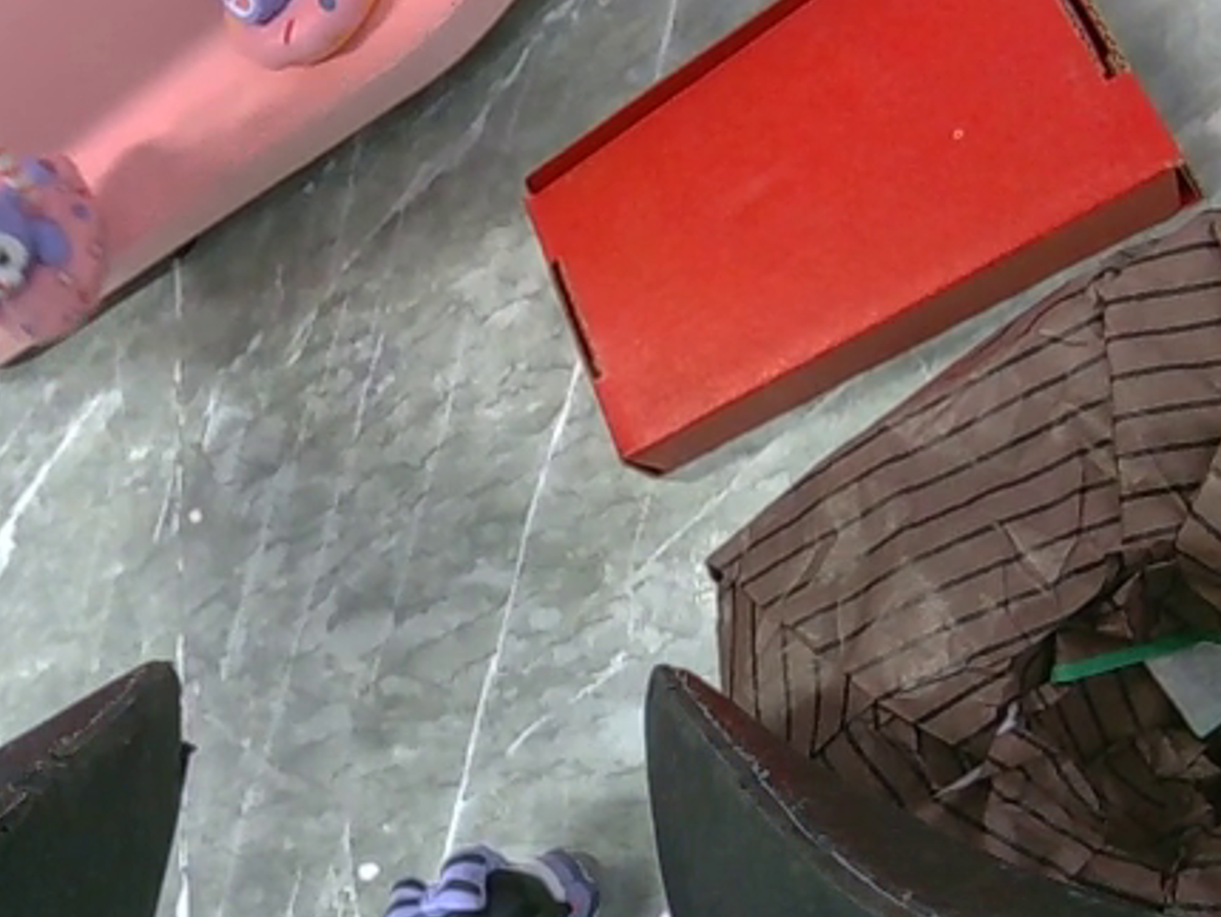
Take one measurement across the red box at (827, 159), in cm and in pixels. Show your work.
Real span ≈ 8.6 cm
Edges: (756, 20), (919, 339)
Apparent span = √((919 - 756)² + (339 - 20)²) = 358 px
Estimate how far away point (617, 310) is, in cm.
27.6
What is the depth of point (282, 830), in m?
0.364
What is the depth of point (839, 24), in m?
0.248
